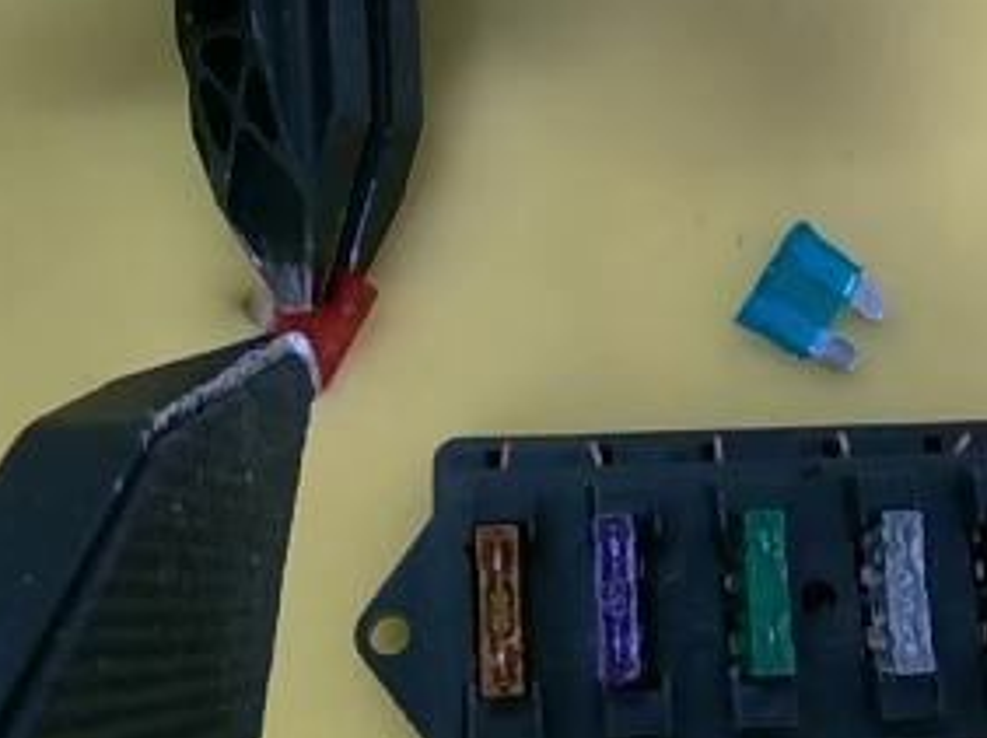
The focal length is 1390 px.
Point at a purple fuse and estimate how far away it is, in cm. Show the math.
Pixel: (614, 526)
Opposite edges: (614, 515), (622, 686)
Size in the image = sqrt((622 - 614)^2 + (686 - 515)^2) = 171 px
Real size: about 1.9 cm
Distance = focal length * real size / size in the image = 1390 * 1.9 / 171 = 15.4 cm
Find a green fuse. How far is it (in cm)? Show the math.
Pixel: (771, 655)
Opposite edges: (762, 508), (771, 676)
Size in the image = sqrt((771 - 762)^2 + (676 - 508)^2) = 168 px
Real size: about 1.9 cm
Distance = focal length * real size / size in the image = 1390 * 1.9 / 168 = 15.7 cm
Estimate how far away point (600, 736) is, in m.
0.158
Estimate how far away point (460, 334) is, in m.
0.202
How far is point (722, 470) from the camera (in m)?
0.173
